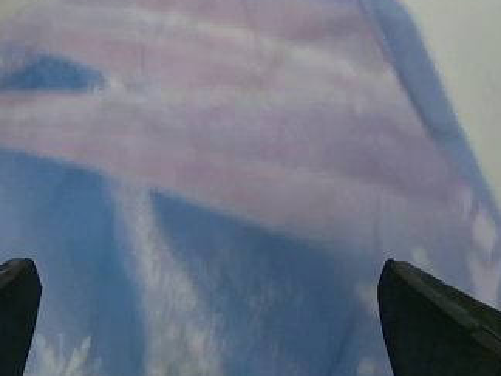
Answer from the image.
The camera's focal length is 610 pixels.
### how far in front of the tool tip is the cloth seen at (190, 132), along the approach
12.1 cm

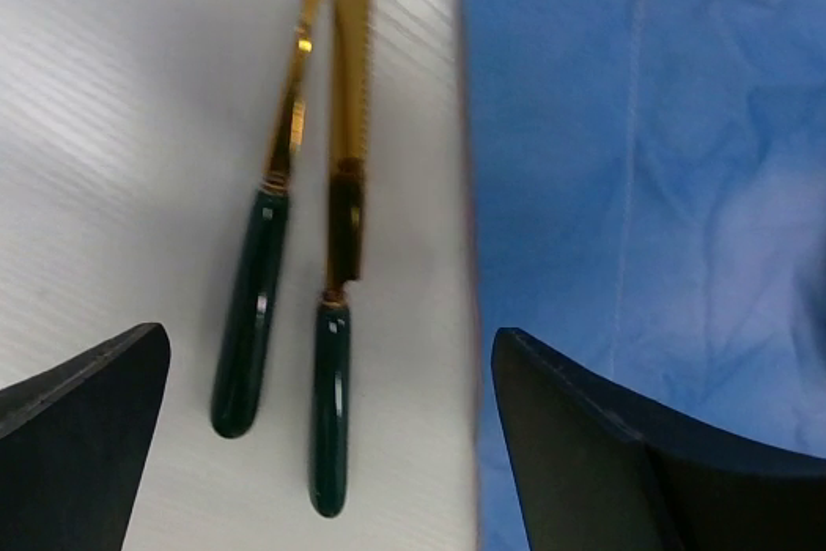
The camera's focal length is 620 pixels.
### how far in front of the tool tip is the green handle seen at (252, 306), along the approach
2.1 cm

